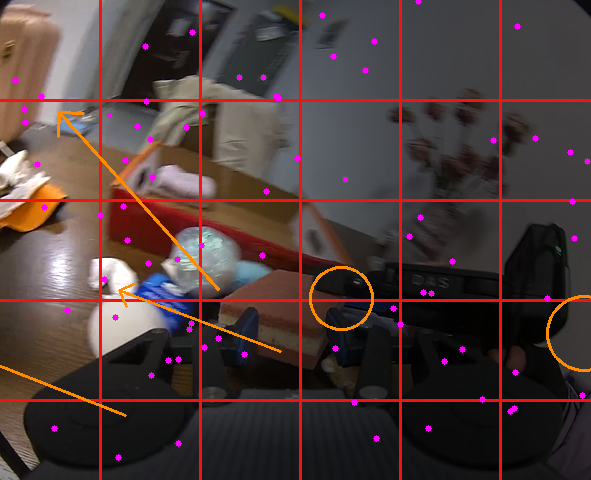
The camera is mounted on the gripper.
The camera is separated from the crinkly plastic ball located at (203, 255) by 0.234 m.
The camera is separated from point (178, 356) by 0.089 m.
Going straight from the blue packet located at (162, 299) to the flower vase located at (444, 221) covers 0.720 m.
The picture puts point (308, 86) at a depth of 1.897 m.
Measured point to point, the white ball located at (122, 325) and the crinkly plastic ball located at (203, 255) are 0.098 m apart.
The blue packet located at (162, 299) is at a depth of 0.228 m.
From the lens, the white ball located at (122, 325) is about 0.156 m away.
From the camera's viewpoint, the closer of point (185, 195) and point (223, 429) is point (223, 429).
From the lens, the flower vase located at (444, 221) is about 0.692 m away.
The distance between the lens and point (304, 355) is 0.149 m.
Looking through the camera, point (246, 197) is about 0.525 m away.
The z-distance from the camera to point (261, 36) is 2.228 m.
